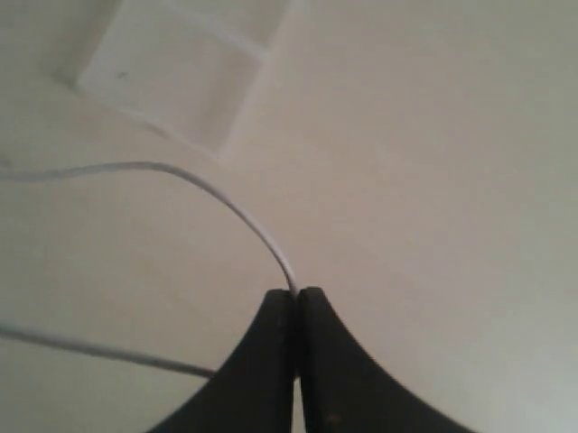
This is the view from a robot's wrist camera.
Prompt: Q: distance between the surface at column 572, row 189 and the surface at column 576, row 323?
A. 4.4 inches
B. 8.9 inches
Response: A

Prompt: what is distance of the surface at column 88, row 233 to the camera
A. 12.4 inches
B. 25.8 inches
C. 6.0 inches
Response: A

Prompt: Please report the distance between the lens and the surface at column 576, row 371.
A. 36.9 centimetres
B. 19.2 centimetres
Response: A

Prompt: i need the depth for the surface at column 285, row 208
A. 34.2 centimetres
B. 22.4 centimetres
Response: A

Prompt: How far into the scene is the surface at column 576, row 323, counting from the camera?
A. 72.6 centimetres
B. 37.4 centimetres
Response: B

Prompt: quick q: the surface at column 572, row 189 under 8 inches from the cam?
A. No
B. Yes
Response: A

